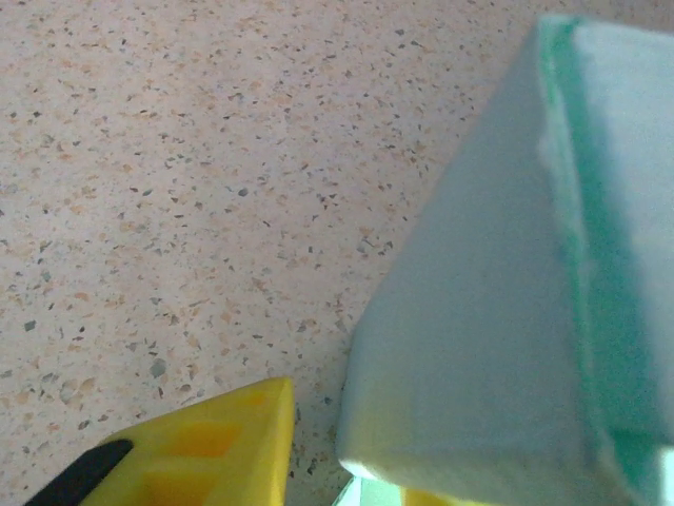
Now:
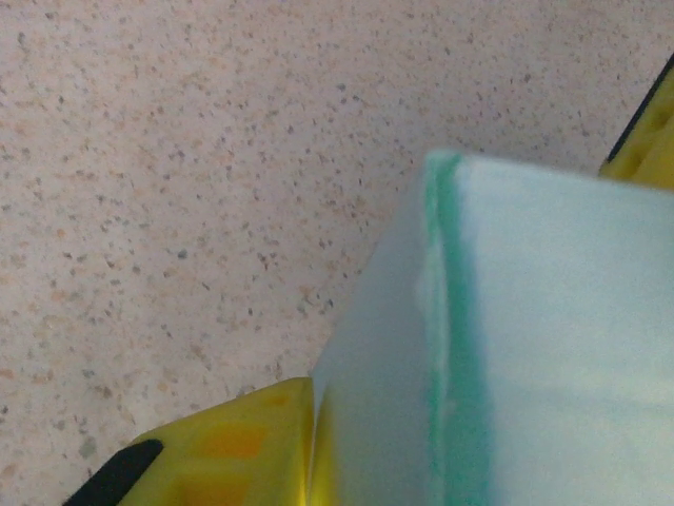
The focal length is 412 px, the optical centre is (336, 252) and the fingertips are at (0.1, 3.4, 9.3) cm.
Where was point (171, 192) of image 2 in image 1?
[230, 132]
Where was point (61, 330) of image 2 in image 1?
[130, 259]
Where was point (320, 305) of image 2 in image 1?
[380, 246]
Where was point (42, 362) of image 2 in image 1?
[114, 287]
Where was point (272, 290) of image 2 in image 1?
[332, 230]
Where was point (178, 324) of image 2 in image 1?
[240, 258]
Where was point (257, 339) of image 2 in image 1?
[317, 276]
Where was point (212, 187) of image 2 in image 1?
[271, 128]
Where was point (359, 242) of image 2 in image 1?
[419, 187]
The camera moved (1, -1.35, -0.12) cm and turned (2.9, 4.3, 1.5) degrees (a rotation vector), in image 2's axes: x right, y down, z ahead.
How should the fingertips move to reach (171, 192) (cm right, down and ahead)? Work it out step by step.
Match in image 1: (230, 132)
Lens distortion: small
Without the rotation = (230, 132) rotated by (-2.9, -4.3, -1.5) degrees = (195, 155)
Disparity in y = 155 - 192 = -37 px
Pixels from centre = 155 - 252 = -97 px
Depth = (focal length * move down - pixels from centre * move ahead) / disparity = (412 * (-1.35) - (-97) * (-0.12)) / (-37) = (-556.2 - 11.64) / (-37) = -567.84 / (-37) = 15.3 cm
Right of the camera = (x - centre x) * depth / focal length = (171 - 336) * 15.3 / 412 = -6.1 cm
Down from the camera = (y - centre y) * depth / focal length = (192 - 252) * 15.3 / 412 = -2.2 cm
Offset = (right, down, depth) - fingertips = (-6.1, -2.2, 15.3) - (0.1, 3.4, 9.3) = (-6.2, -5.6, 6.0) cm
Between the fingers? no
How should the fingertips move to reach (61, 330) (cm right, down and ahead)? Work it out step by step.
Match in image 1: (130, 259)
Lens distortion: small
Without the rotation = (130, 259) rotated by (-2.9, -4.3, -1.5) degrees = (90, 287)
Disparity in y = 287 - 330 = -43 px
Pixels from centre = 287 - 252 = 35 px
Depth = (focal length * move down - pixels from centre * move ahead) / disparity = (412 * (-1.35) - 35 * (-0.12)) / (-43) = (-556.2 - (-4.2)) / (-43) = -552 / (-43) = 12.8 cm
Right of the camera ~ -8.7 cm
Down from the camera ~ 2.5 cm
Offset = (right, down, depth) - fingertips = (-8.7, 2.5, 12.8) - (0.1, 3.4, 9.3) = (-8.8, -0.9, 3.5) cm
Between the fingers? no
